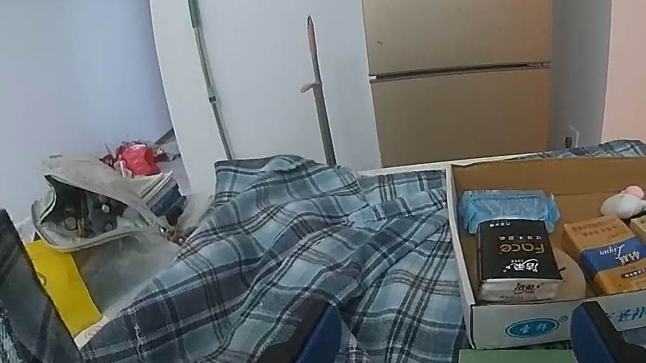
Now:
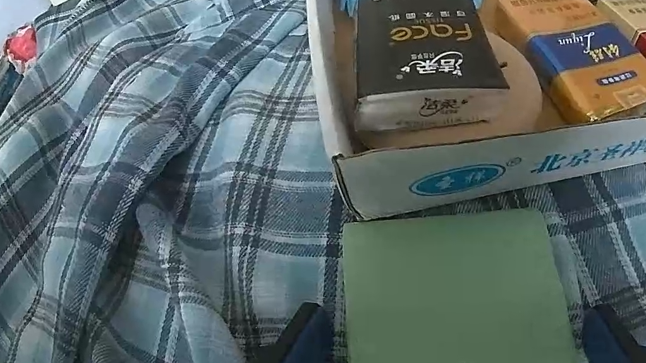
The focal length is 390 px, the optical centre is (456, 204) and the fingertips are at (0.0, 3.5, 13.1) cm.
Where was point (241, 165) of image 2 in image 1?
[400, 311]
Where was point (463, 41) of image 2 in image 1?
[539, 254]
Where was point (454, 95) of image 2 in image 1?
[533, 282]
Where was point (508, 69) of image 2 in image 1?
[565, 271]
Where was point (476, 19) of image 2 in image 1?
[547, 241]
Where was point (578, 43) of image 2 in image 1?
[612, 253]
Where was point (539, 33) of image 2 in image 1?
[587, 248]
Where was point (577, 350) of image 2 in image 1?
out of view
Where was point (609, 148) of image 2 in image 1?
[623, 312]
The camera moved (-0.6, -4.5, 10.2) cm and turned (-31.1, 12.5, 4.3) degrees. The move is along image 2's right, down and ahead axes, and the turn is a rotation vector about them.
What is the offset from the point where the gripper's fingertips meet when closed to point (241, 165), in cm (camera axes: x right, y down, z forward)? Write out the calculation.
In image 1: (400, 311)
Lens distortion: too large to triangulate
Depth ≈ 14.1 cm
Right of the camera ≈ -8.7 cm
Down from the camera ≈ -1.6 cm
From the fingertips = (right, down, depth) - fingertips = (-8.7, -1.6, 14.1) - (0.0, 3.5, 13.1) = (-8.7, -5.1, 1.0) cm
Between the fingers? no
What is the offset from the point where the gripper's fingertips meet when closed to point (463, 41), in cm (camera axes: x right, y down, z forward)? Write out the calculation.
In image 1: (539, 254)
Lens distortion: too large to triangulate
Depth ≈ 12.6 cm
Right of the camera ≈ 0.3 cm
Down from the camera ≈ -5.6 cm
From the fingertips = (right, down, depth) - fingertips = (0.3, -5.6, 12.6) - (0.0, 3.5, 13.1) = (0.3, -9.1, -0.5) cm
Between the fingers? no
